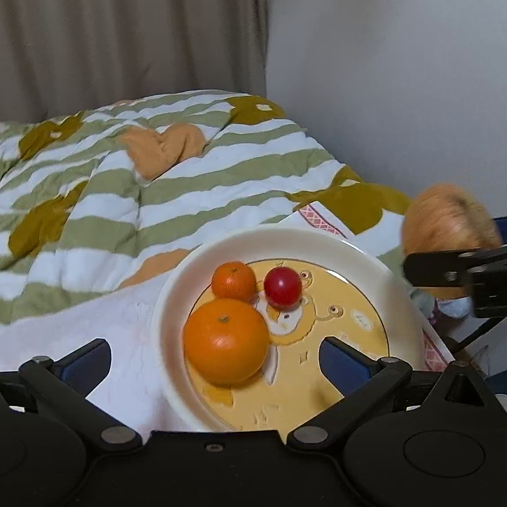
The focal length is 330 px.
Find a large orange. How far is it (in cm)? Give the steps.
Position in the image: (225, 334)
Edge pixels: (198, 307), (255, 373)
Apparent size = sqrt((255 - 198)**2 + (373 - 307)**2) = 87 px
Real size ~ 5.7 cm
Distance = focal length * real size / apparent size = 330 * 5.7 / 87 = 21.6 cm
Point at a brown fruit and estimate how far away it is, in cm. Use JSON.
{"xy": [444, 220], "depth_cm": 14.4}
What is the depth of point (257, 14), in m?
0.931
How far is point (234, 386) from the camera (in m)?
0.219
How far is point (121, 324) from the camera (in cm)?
26.0
